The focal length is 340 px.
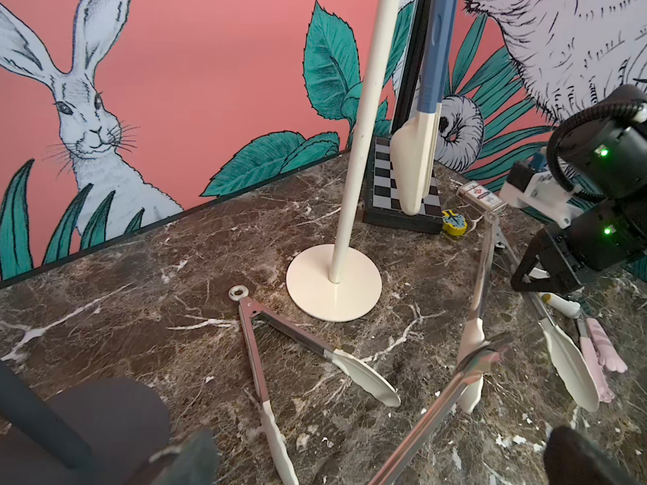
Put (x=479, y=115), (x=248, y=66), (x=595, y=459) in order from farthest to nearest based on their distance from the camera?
1. (x=479, y=115)
2. (x=248, y=66)
3. (x=595, y=459)

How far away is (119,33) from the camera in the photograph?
0.453 m

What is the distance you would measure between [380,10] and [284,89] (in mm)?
383

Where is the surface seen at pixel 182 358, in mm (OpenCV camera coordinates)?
(-154, 123, 409)

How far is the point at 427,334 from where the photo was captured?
1.461 ft

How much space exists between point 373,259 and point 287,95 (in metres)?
0.337

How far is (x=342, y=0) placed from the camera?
2.084 feet

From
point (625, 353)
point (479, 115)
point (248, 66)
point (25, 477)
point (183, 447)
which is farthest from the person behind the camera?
point (479, 115)

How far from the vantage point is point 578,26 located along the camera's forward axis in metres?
0.551

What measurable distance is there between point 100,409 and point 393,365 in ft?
1.000

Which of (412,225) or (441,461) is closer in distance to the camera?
(441,461)

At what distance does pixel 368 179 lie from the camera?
0.662m

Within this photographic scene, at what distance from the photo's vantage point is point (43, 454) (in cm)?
33.4

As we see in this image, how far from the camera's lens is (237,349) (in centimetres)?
42.0

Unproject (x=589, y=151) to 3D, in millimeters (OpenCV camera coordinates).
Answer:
(208, -67, 237)

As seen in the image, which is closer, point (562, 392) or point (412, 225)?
point (562, 392)

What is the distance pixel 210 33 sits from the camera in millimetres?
518

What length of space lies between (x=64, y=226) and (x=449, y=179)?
2.232ft

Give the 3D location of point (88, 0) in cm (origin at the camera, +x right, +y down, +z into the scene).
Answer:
(-25.1, -24.8, 42.2)

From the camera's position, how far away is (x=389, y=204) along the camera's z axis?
0.603m

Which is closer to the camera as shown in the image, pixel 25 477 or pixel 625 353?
pixel 25 477

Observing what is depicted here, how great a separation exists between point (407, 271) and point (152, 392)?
35.8 cm

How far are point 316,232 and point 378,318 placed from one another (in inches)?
7.31
